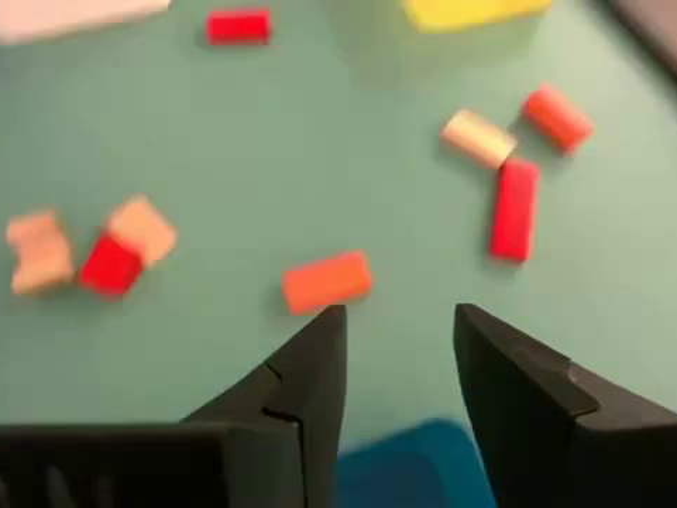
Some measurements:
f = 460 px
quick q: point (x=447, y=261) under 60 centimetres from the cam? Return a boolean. true
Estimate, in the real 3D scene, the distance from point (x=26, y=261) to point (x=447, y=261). 308 millimetres
